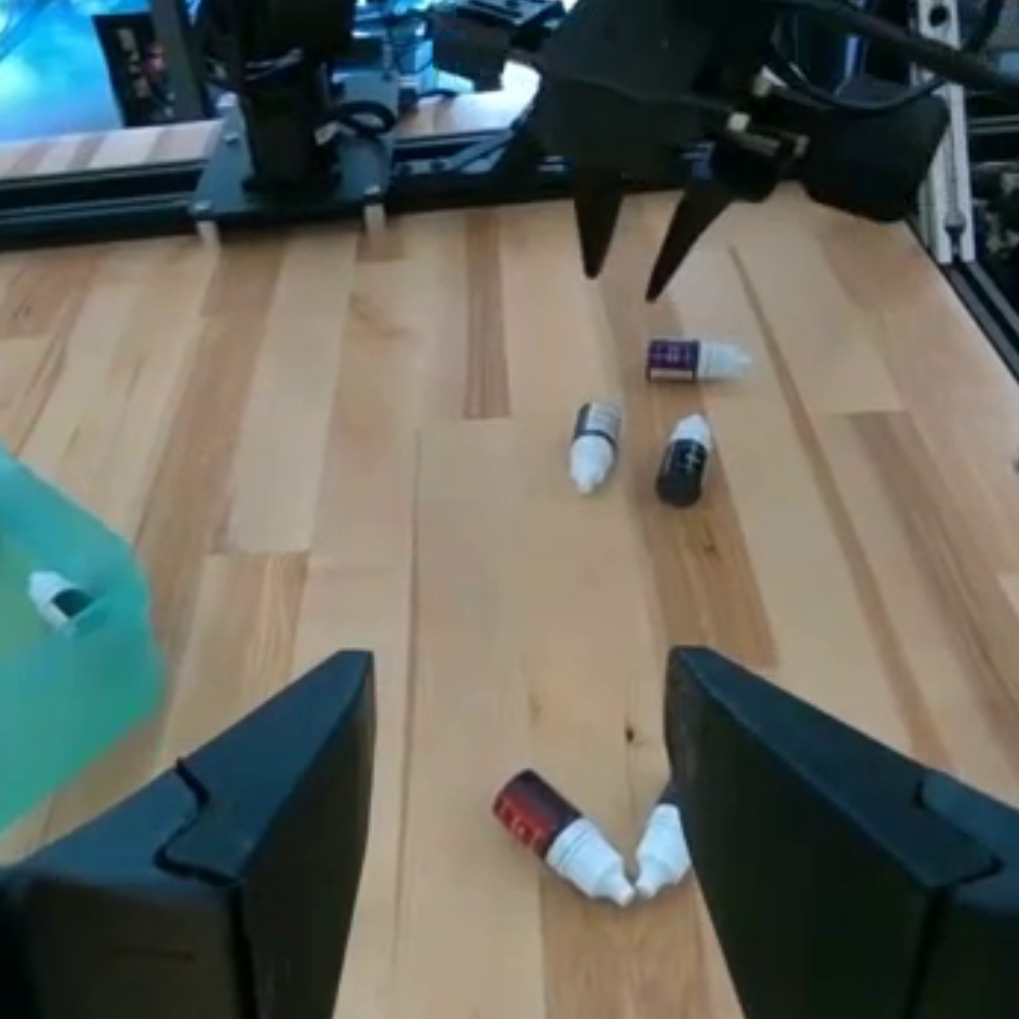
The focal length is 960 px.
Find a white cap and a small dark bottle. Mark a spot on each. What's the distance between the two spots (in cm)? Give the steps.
White cap: pixel (664, 876), depth ~ 27.5 cm
Small dark bottle: pixel (684, 457), depth ~ 39.7 cm
Gap across the image ~ 13.5 cm
Depth gap = 39.7 - 27.5 = 12.2 cm
Straight-line distance = sqrt(gap across the image**2 + depth gap**2) = sqrt(13.5**2 + 12.2**2) = 18.2 cm
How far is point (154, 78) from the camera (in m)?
2.392
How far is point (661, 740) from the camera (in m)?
0.320
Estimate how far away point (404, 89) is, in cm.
70.2
